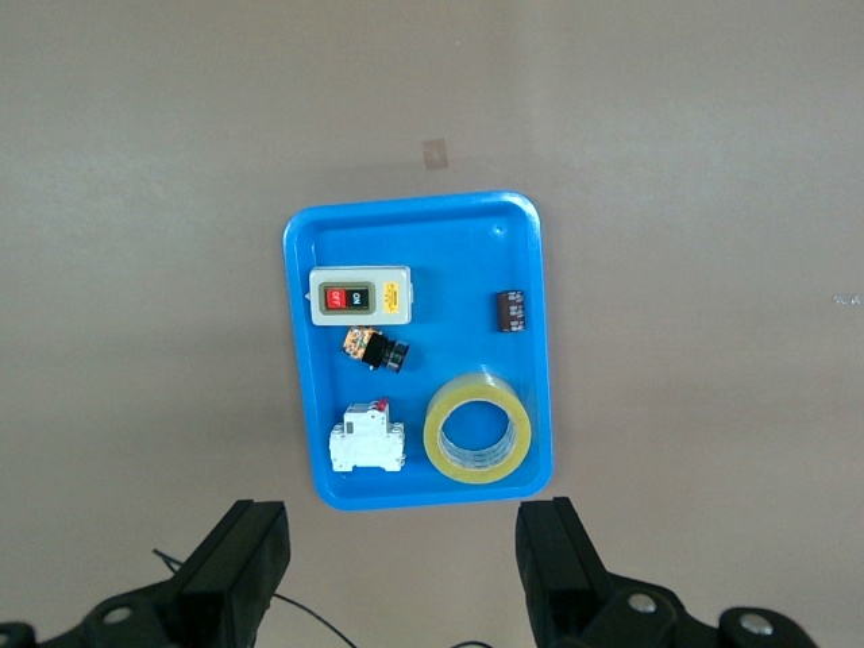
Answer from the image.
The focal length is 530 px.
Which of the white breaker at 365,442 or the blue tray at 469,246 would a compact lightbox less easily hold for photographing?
the blue tray

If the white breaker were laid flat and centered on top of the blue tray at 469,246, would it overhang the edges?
no

